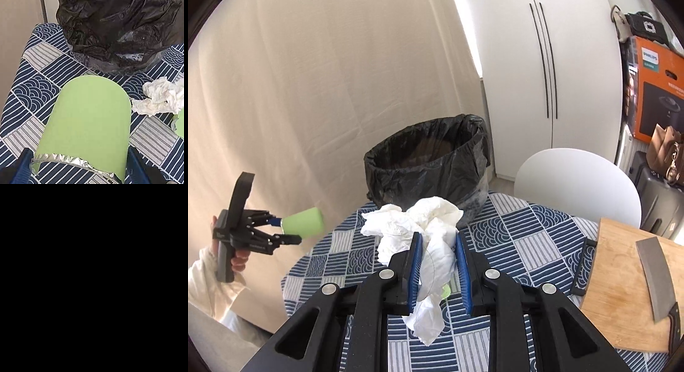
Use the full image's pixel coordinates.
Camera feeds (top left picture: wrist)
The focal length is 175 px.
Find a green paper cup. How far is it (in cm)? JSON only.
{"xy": [88, 126], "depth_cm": 9.9}
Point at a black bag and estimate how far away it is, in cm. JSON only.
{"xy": [122, 13], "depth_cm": 19.4}
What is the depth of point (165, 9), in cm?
18.9
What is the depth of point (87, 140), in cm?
9.4
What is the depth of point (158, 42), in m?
0.233
